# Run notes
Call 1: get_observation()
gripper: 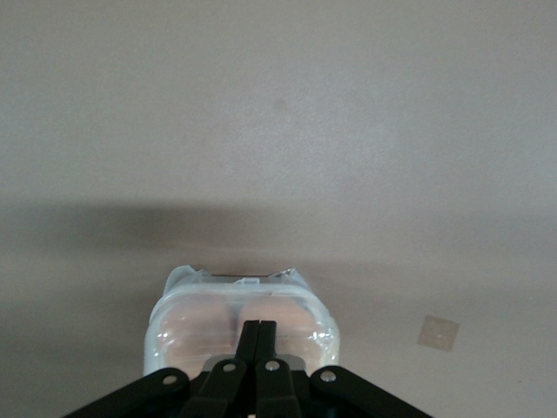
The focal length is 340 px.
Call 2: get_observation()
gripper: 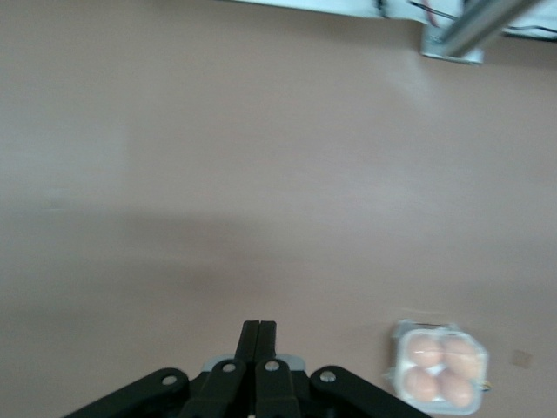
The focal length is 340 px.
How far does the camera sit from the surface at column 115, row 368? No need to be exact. 46 cm
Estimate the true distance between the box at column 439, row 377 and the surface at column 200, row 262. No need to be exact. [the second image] 36 cm
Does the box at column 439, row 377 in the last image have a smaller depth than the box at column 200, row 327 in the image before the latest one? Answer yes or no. No
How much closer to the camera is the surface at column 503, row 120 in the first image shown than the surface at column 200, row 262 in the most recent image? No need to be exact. 22 cm
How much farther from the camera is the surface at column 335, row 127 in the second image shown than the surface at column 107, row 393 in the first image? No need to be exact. 24 cm
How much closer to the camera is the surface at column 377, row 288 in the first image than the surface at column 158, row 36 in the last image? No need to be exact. 20 cm
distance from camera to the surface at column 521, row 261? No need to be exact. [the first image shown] 25 cm
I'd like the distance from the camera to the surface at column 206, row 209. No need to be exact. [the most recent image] 46 cm
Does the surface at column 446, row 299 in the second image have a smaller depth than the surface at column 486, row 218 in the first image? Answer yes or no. No
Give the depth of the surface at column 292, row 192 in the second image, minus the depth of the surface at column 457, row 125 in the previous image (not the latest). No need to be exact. 23 cm
